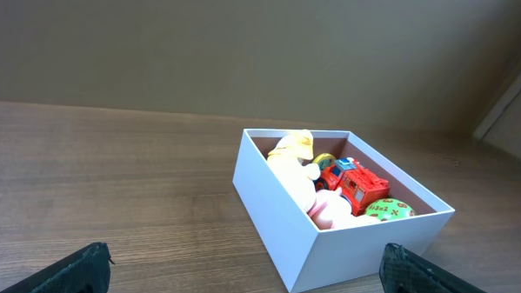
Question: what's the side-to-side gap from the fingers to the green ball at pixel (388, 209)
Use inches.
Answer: Looks like 6.6 inches right.

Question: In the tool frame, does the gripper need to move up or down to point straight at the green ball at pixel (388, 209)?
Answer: The gripper should go down.

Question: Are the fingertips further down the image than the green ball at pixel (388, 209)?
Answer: Yes.

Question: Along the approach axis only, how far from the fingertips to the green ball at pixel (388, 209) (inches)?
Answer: 8.0 inches from the fingertips.

